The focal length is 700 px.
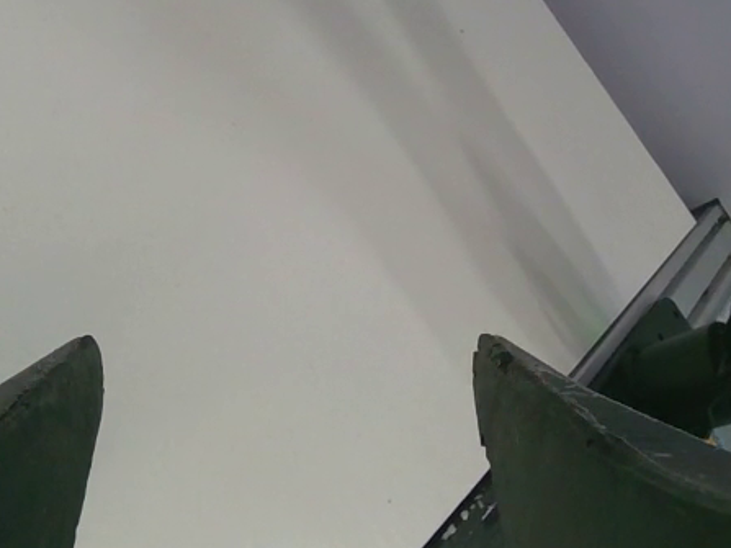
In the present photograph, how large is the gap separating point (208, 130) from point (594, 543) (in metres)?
0.31

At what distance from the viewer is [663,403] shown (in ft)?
1.53

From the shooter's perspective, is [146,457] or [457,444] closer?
[146,457]

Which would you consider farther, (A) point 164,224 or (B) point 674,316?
(B) point 674,316

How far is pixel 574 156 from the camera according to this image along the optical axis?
0.59 metres

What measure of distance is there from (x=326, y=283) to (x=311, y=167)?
7.3 cm

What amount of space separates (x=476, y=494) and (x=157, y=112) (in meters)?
0.26

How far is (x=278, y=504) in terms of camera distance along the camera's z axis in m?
0.30

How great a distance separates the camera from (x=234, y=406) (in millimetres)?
305

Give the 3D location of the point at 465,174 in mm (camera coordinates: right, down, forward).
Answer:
(66, -68, 488)

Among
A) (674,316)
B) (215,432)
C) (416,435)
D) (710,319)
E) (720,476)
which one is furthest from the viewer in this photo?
(710,319)

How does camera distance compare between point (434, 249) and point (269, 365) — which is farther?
point (434, 249)

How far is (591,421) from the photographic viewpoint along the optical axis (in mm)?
100

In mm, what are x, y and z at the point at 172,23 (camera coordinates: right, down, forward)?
(-107, -138, 376)

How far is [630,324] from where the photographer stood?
53.4cm

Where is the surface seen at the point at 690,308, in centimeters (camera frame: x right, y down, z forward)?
(26.3, 2.8, 60.0)

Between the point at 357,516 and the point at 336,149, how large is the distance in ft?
0.68

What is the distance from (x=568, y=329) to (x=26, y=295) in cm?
34.8

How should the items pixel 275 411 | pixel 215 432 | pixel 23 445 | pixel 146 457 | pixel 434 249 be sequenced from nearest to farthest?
pixel 23 445, pixel 146 457, pixel 215 432, pixel 275 411, pixel 434 249

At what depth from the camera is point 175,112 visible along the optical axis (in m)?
0.35

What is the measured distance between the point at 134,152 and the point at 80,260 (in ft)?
0.22

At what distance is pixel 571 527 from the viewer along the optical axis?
10.1cm

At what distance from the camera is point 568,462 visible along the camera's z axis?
0.10 m
